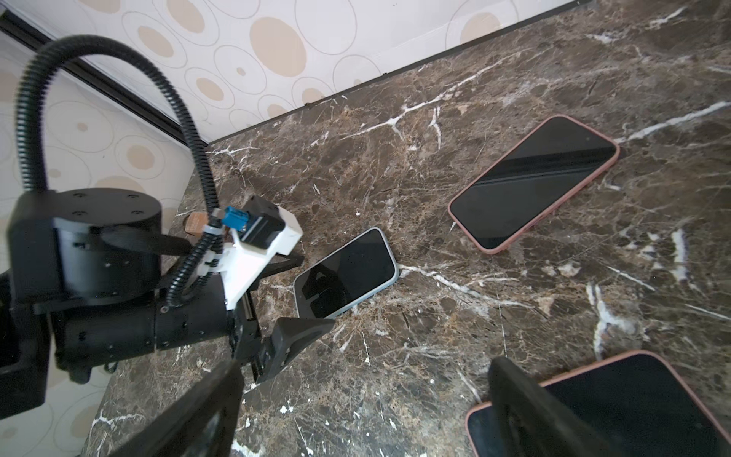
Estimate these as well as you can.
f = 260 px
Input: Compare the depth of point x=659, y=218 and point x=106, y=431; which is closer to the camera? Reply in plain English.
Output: Point x=659, y=218, by the look of it.
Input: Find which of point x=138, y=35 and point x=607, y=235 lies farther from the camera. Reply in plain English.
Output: Probably point x=138, y=35.
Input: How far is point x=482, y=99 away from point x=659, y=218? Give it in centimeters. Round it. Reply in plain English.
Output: My estimate is 21 centimeters.
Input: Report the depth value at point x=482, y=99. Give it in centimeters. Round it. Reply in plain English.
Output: 34 centimeters, roughly.
